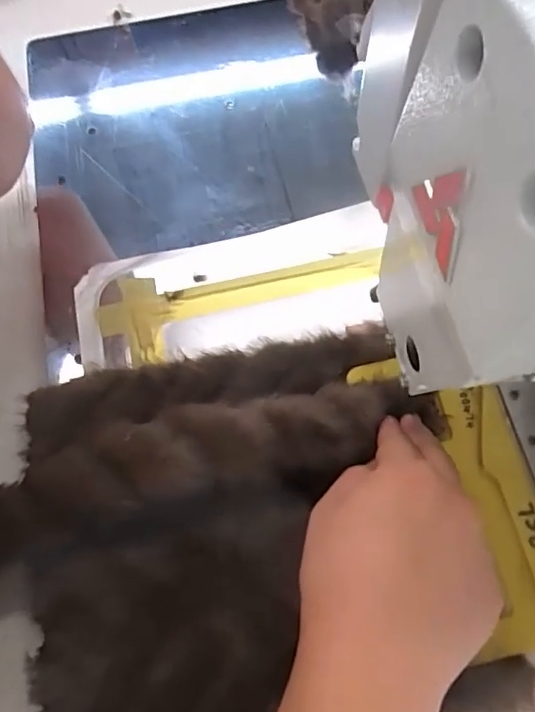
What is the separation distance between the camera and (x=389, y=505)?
0.246 m

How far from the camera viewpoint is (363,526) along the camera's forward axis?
244 millimetres

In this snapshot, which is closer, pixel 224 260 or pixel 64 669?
pixel 64 669

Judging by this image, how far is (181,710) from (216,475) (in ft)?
0.413

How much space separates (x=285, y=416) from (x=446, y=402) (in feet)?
0.374

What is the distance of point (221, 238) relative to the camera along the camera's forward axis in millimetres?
408

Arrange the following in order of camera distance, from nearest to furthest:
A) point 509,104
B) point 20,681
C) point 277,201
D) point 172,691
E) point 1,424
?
point 509,104 → point 172,691 → point 20,681 → point 1,424 → point 277,201

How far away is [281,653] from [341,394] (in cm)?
14.8

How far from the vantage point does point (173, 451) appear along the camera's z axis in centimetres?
28.8

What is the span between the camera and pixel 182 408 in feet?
1.007

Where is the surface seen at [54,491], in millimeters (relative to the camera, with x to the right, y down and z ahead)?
(-119, 76, 294)

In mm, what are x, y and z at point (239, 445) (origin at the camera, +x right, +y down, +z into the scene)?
(-15, 50, 291)

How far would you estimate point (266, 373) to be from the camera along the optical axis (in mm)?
354

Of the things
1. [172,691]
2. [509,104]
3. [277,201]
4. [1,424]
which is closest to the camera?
[509,104]

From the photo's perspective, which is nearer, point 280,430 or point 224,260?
point 280,430

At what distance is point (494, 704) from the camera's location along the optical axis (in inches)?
11.25

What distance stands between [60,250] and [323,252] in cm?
25.0

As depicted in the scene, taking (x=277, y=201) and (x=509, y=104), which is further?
(x=277, y=201)

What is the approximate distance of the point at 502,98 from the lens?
0.444 feet

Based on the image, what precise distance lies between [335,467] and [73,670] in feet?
0.610

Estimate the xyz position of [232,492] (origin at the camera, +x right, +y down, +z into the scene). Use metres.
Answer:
(-0.020, 0.077, 0.296)

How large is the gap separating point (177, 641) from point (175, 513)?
0.071m

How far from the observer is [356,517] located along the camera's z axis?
9.75 inches
